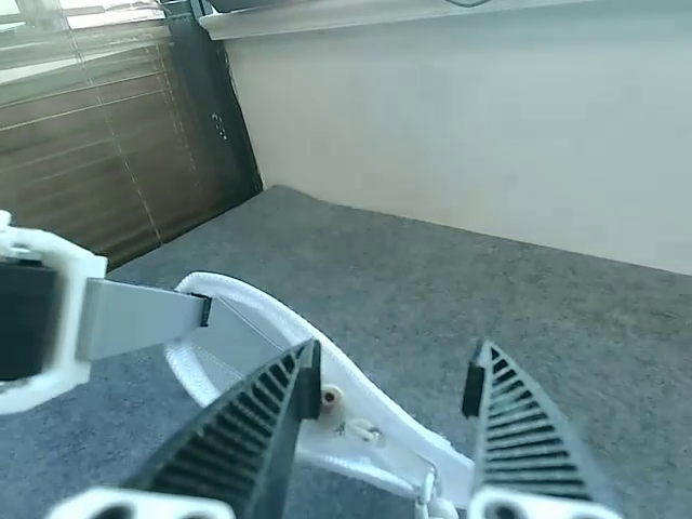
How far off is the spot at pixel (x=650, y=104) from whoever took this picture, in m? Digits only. 0.406
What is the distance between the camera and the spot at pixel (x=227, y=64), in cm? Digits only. 72.0
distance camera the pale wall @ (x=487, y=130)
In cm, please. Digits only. 51.7
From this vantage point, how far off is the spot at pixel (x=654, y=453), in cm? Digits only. 30.6
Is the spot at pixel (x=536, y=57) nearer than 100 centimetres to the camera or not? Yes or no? yes
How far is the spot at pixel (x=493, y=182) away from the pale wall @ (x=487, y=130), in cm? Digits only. 6.0
